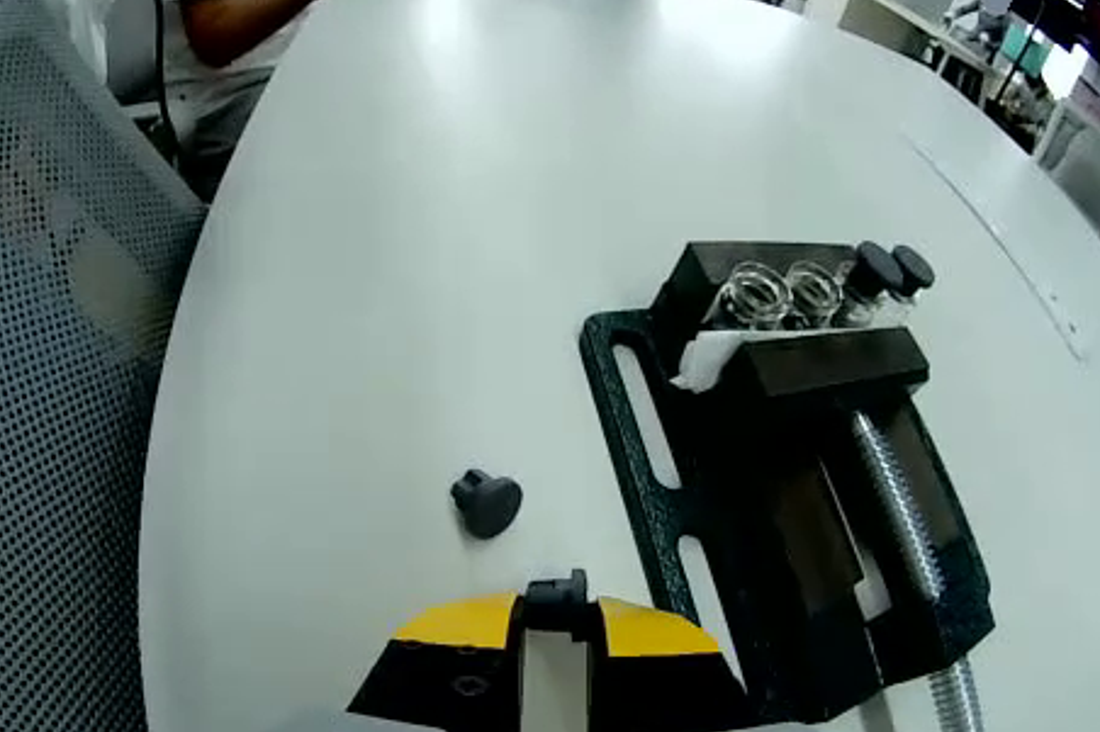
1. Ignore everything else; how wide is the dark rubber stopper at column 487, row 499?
approx. 0.018 m
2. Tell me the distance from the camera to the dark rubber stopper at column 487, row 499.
approx. 0.133 m
